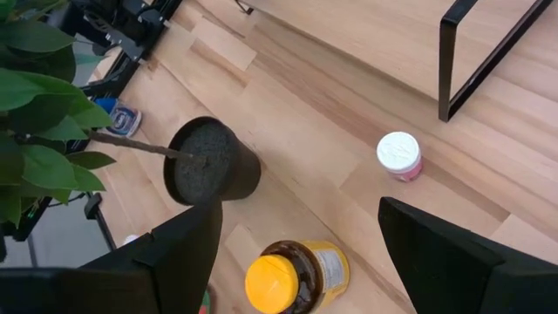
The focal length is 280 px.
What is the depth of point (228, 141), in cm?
36.7
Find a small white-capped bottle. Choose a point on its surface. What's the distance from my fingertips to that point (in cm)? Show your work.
Where the fingertips would meet: at (304, 206), depth ≈ 10.9 cm
Small white-capped bottle: at (399, 156), depth ≈ 26.9 cm
Ahead = object depth - fingertip depth = 26.9 - 10.9 = 16.0 cm
Right of the fingertips ≈ 10.6 cm
Down from the fingertips ≈ -2.0 cm
Straight-line distance = sqrt(ahead^2 + right^2 + down^2) = sqrt(16.0^2 + 10.6^2 + (-2.0)^2) = 19.3 cm
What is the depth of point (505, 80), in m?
0.308
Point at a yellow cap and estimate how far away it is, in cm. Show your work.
Position in the image: (291, 275)
Opposite edges: (245, 284), (298, 284)
Apparent size = 298 - 245 = 53 px
Actual size ≈ 4.8 cm
Depth = focal length * actual size / apparent size = 280 * 4.8 / 53 = 25.4 cm
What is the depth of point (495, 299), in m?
0.058
